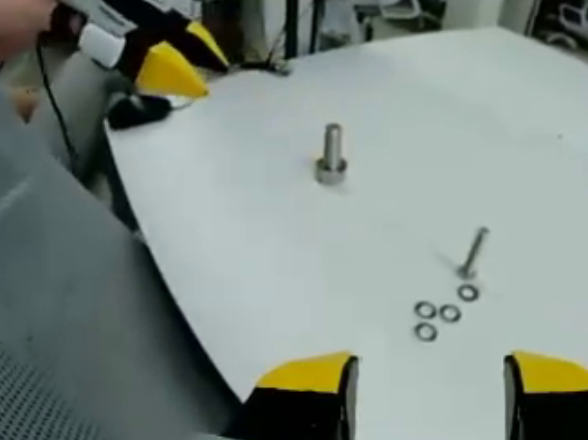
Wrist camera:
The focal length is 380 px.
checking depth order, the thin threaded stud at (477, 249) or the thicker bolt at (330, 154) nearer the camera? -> The thin threaded stud
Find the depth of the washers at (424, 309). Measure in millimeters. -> 302 mm
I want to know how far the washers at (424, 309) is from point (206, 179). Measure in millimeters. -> 286 mm
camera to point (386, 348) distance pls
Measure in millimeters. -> 279 mm
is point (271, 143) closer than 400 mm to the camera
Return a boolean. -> False
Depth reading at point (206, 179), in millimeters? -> 449 mm
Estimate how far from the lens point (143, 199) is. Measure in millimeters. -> 428 mm
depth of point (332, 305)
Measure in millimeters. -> 314 mm
